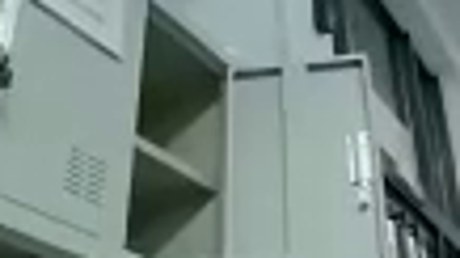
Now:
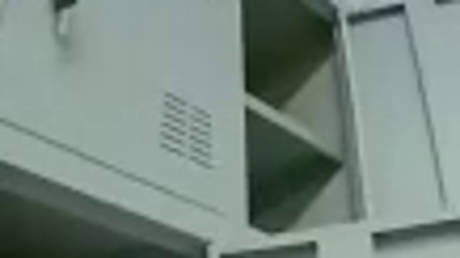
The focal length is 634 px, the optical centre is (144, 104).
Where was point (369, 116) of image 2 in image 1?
[238, 161]
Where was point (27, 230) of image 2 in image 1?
out of view
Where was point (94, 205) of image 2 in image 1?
[11, 233]
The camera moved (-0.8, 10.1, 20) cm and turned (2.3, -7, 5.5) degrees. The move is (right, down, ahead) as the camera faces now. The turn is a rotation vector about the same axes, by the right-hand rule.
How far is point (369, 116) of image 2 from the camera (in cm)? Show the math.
In image 1: (238, 161)
Lens distortion: too large to triangulate
Depth ≈ 87.2 cm
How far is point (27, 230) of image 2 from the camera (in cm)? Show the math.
In image 1: out of view, so can't triangulate
Depth ≈ 65.3 cm
